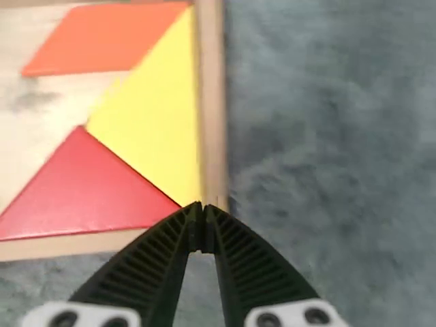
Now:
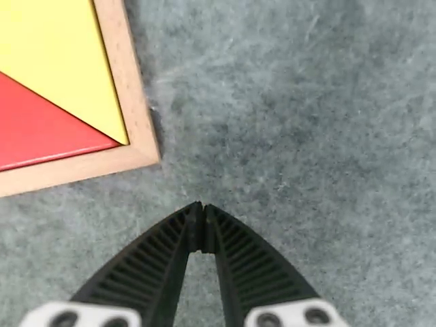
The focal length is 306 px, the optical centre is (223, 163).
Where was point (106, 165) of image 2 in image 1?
hidden
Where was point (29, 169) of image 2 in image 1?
[122, 232]
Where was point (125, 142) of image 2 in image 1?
hidden
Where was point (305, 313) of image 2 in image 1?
on the gripper
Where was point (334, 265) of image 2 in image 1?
out of view
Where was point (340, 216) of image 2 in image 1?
[375, 299]
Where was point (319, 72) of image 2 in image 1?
[374, 175]
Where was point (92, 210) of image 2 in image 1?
hidden
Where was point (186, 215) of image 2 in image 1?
on the gripper
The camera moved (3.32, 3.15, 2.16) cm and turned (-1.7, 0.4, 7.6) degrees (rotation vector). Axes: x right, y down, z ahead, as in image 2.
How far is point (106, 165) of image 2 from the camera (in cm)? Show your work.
Match in image 1: hidden, so can't triangulate
Estimated depth ≈ 12.6 cm
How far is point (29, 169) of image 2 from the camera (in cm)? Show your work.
Match in image 1: (122, 232)
Lens distortion: small
Corrected for the turn = (122, 232) rotated by (1.7, -0.4, -7.6) degrees = (130, 235)
Shift in x = 130 − 29 = 101 px
Pixels from centre = 130 − 223 = -93 px
Depth = (focal length × move right − pixels from centre × move ahead) / shift = (306 × 3.32 − (-93) × 2.16) / 101 = (1015.92 − (-200.88)) / 101 = 1216.8 / 101 = 12.0 cm
